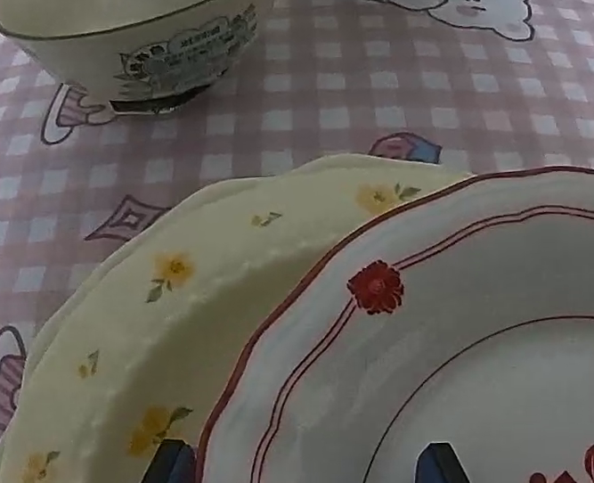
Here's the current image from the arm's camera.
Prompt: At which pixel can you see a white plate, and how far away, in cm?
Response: x=557, y=419, 12.0 cm

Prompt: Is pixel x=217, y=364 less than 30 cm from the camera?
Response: yes

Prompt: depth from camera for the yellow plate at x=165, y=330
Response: 14.0 cm

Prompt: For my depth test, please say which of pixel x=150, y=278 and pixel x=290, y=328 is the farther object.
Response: pixel x=150, y=278

